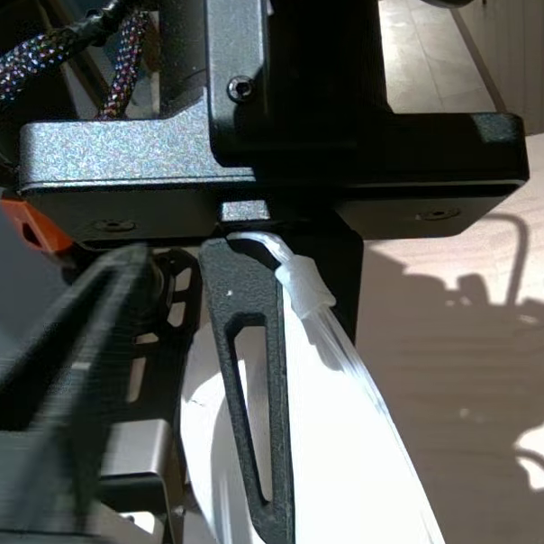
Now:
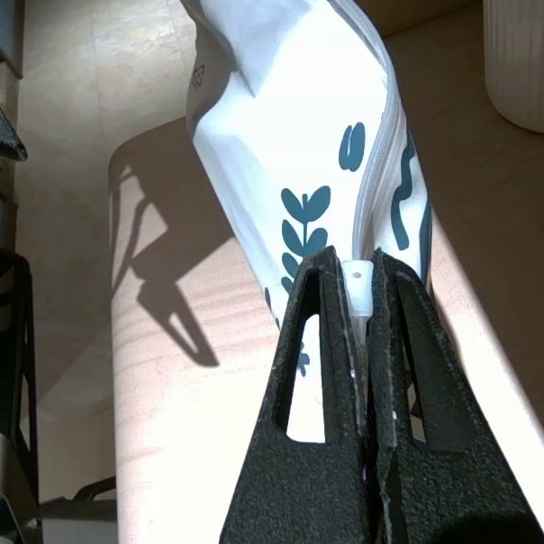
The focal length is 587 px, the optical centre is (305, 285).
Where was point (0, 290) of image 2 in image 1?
[176, 287]
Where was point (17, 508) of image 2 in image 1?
[170, 493]
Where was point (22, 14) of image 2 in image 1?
hidden
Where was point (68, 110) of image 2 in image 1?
hidden
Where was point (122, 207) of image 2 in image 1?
hidden
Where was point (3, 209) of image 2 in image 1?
hidden
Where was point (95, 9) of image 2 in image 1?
hidden
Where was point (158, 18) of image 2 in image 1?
hidden
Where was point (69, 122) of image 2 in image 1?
hidden
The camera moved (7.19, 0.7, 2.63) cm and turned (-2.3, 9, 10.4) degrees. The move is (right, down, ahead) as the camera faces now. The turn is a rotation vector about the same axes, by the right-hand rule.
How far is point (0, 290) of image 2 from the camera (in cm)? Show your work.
In image 1: (176, 287)
Lens distortion: small
Corrected for the turn = (176, 287) rotated by (2.3, -9, -10.4) degrees = (76, 296)
Parallax in x = 76 - 0 = 76 px
Pixels from centre = 76 - 305 = -229 px
Depth = (focal length · move right - pixels from centre · move ahead) / parallax = (587 · 7.19 - (-229) · 2.63) / 76 = (4220.53 - (-602.27)) / 76 = 4822.8 / 76 = 63.5 cm
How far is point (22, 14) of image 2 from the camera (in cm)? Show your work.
In image 1: hidden, so can't triangulate
Depth ≈ 270.2 cm
